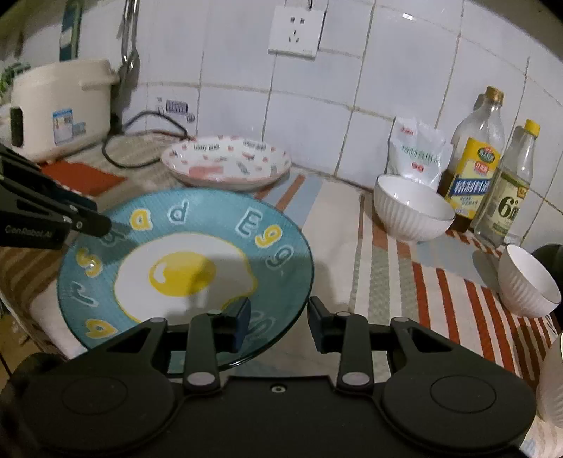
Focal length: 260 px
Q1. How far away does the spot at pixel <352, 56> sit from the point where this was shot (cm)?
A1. It's about 34.3 centimeters away.

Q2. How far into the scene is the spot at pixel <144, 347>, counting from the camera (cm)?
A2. That's 6.7 centimeters.

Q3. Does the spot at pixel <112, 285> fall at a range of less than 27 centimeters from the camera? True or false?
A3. True

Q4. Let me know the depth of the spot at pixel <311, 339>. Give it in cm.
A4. Depth: 18.8 centimeters.

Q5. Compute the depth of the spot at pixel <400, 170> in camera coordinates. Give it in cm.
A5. Roughly 39.0 centimeters.

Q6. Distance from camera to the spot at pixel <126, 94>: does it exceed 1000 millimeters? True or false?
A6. False

